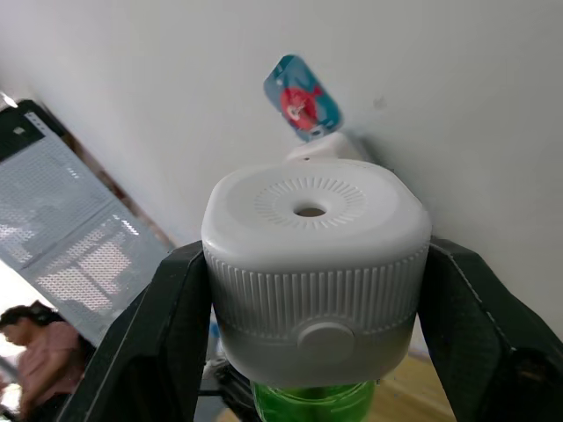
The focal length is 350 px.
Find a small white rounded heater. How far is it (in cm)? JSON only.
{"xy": [315, 245], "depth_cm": 7.1}
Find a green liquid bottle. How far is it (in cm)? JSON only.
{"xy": [340, 403], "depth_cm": 9.2}
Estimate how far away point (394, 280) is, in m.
0.074
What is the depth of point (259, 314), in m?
0.076
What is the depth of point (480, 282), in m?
0.068
